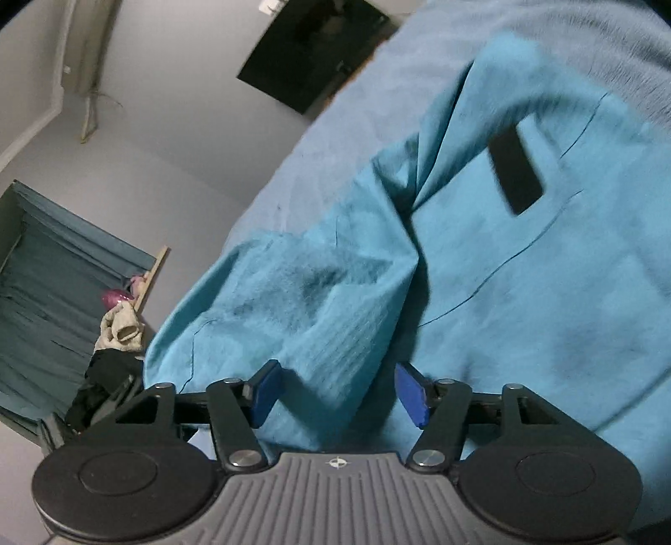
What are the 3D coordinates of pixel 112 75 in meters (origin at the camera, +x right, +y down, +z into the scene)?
(-1.692, -1.635, 1.508)

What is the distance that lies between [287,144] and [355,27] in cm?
99.7

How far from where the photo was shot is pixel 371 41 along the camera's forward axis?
1214 mm

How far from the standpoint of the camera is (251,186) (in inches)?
93.37

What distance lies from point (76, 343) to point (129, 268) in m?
0.672

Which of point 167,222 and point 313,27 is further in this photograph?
point 167,222

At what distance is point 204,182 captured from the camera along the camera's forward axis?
2.342m

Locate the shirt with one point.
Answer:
(524, 268)

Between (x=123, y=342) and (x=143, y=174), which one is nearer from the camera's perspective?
(x=123, y=342)

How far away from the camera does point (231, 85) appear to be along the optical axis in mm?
1644

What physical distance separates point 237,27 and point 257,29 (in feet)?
0.439

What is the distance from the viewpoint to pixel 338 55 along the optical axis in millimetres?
1309

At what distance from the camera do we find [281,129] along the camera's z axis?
190.0cm

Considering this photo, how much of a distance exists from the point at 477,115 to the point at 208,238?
2267 millimetres

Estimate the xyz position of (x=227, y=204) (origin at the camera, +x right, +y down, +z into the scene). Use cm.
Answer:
(-84.4, -66.4, 237.7)

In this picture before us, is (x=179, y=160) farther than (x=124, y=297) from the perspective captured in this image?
Yes

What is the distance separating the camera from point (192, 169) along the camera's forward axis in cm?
228.4

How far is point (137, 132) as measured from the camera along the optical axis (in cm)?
200.5
